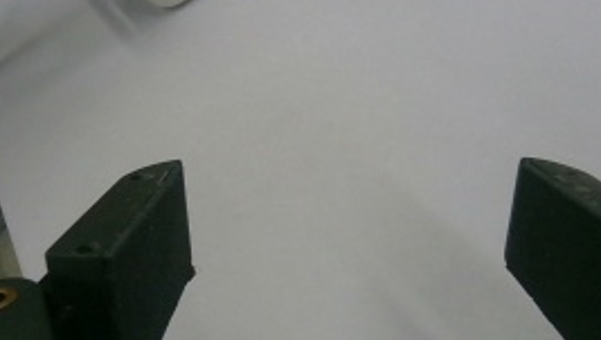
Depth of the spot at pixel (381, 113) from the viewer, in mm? 241 millimetres.
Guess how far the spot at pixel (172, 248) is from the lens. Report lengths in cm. I'd say 9.5 centimetres.
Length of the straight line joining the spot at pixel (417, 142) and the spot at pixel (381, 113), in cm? My estimate is 2.8 centimetres.
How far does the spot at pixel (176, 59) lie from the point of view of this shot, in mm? Close to 331 millimetres.
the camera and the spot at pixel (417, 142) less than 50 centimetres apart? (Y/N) Y
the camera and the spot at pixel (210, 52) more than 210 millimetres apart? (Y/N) Y
